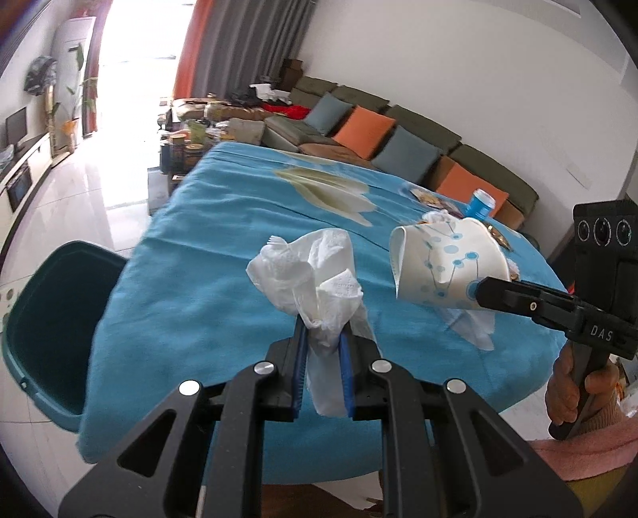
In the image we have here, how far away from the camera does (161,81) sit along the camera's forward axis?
221.5 centimetres

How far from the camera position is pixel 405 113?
1748 mm

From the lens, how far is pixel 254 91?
231.1 centimetres

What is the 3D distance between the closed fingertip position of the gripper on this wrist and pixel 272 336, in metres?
0.045

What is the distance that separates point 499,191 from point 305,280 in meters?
1.576

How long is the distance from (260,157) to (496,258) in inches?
14.52

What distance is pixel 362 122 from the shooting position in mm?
1796

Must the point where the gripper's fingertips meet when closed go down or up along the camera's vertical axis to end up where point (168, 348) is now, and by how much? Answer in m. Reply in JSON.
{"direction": "down", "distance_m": 0.020}

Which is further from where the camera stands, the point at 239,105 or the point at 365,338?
the point at 239,105

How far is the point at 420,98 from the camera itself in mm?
1730

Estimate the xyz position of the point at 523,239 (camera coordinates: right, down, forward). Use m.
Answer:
(0.674, -0.060, 0.612)

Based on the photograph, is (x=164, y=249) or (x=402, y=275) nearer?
(x=402, y=275)

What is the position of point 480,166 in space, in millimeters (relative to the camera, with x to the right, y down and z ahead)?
(1113, -639, 1376)

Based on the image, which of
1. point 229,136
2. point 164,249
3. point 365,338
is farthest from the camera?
point 229,136

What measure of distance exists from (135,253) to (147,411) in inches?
5.24

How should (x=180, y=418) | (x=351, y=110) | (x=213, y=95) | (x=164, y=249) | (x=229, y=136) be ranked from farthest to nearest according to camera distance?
(x=213, y=95) > (x=351, y=110) > (x=229, y=136) > (x=164, y=249) > (x=180, y=418)

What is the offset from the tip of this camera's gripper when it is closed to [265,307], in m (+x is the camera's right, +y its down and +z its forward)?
(-0.040, 0.001, 0.041)

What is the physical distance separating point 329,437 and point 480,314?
234mm

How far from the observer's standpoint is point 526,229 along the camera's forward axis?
1316 mm

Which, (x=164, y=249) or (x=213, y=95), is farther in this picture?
(x=213, y=95)

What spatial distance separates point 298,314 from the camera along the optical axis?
0.106 m

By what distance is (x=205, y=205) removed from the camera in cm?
23.4

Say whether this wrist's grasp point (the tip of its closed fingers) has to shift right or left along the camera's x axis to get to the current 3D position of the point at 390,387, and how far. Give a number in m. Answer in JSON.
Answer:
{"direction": "right", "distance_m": 0.021}

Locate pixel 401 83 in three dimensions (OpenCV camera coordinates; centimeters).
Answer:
(76.4, -167.6, 182.7)

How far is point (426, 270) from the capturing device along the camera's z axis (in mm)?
138

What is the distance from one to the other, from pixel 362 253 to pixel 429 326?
0.335 ft

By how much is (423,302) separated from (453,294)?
0.78 inches
